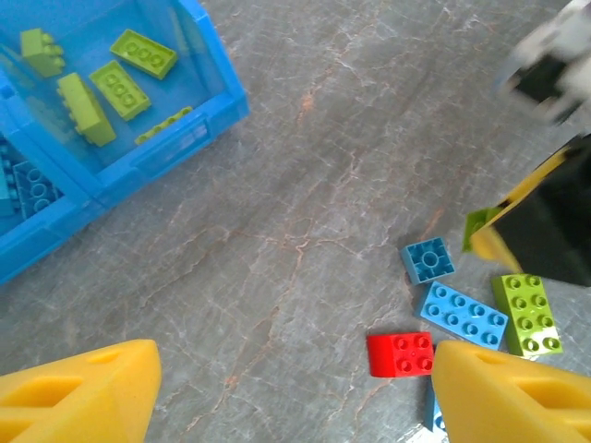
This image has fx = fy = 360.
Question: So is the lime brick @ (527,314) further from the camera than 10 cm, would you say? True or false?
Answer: True

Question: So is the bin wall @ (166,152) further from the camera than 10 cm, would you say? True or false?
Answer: True

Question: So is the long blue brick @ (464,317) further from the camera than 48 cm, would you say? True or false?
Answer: False

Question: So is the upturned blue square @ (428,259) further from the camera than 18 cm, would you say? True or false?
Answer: True

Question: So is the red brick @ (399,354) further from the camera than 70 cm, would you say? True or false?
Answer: False

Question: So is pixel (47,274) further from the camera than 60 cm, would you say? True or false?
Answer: False

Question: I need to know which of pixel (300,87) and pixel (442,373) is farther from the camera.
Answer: pixel (300,87)

